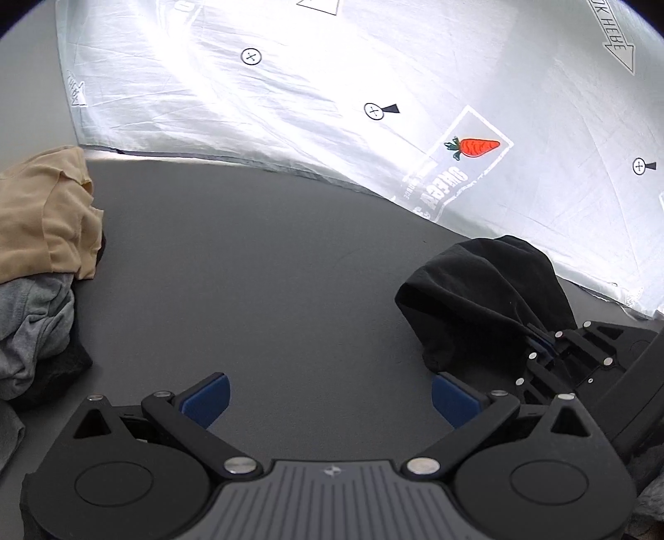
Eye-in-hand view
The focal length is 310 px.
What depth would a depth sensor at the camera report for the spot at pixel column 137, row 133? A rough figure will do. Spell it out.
four hundred seventeen millimetres

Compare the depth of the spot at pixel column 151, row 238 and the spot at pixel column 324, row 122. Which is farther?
the spot at pixel column 324, row 122

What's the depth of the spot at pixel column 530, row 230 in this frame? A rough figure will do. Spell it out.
four hundred thirty-six millimetres

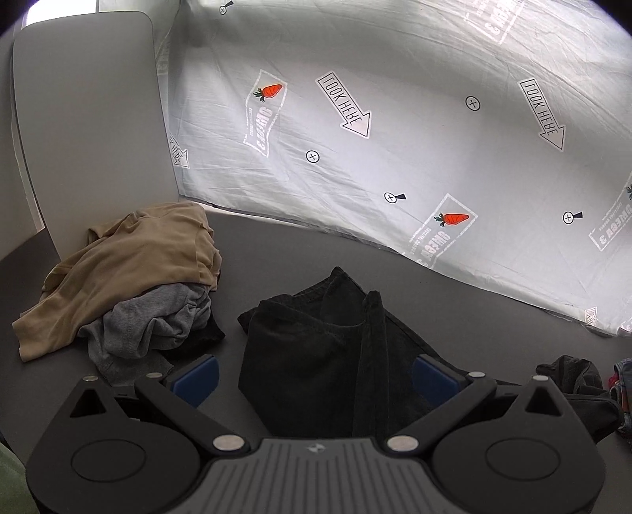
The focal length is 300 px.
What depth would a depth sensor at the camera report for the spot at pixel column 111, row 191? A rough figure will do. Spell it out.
five hundred nineteen millimetres

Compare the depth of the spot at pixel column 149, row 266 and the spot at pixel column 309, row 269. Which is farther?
the spot at pixel column 309, row 269

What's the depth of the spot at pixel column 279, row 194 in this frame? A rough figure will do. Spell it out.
seven hundred fourteen millimetres

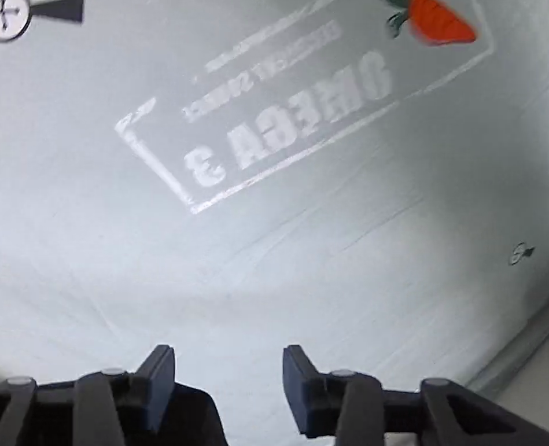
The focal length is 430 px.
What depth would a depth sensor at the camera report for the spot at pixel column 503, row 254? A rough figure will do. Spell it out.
four hundred thirty-three millimetres

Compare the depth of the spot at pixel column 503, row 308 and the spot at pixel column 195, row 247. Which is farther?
the spot at pixel column 503, row 308

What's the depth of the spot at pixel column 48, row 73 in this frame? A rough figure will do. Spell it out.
one hundred ninety-two millimetres

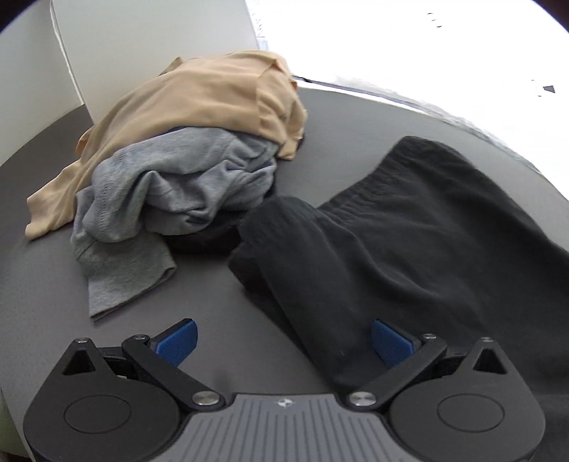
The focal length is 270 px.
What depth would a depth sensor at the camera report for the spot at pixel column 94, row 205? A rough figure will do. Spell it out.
one hundred seventy-five millimetres

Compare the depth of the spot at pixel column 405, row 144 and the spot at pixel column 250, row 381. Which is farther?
the spot at pixel column 405, row 144

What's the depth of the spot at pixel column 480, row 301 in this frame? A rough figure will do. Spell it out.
one hundred sixty-six millimetres

